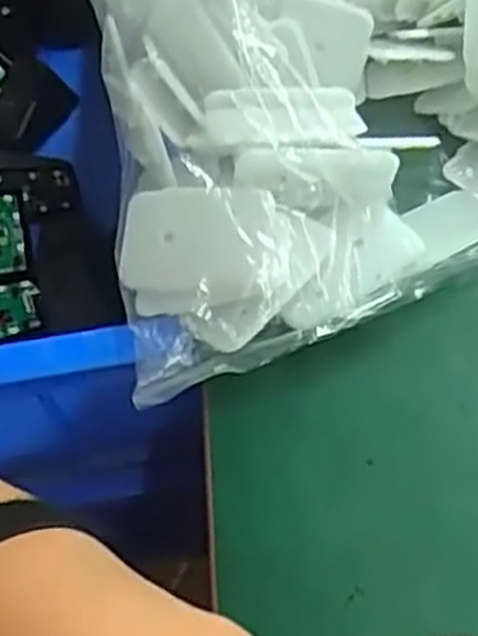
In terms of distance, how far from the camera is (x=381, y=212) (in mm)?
369

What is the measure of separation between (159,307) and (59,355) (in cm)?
4.7

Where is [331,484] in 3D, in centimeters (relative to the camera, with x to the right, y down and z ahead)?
(3.8, 6.7, 34.8)

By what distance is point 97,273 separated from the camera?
538 millimetres

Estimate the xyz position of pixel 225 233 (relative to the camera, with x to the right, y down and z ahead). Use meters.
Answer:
(-0.005, -0.035, 0.358)

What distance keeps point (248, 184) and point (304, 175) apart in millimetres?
24

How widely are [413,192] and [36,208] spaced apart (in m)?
0.287

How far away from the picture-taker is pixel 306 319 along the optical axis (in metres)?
0.356

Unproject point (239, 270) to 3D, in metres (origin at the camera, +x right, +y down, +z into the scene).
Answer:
(0.001, -0.019, 0.350)

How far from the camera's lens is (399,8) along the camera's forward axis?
430 millimetres

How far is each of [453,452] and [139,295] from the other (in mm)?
144

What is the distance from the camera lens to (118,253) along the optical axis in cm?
38.2

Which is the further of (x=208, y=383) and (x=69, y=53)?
(x=69, y=53)

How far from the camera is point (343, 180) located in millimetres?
361

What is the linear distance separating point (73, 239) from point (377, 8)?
0.789ft

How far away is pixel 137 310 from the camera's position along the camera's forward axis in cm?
37.1

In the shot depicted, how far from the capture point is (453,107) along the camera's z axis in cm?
41.1

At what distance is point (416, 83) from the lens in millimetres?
420

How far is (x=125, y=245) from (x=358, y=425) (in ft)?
0.410
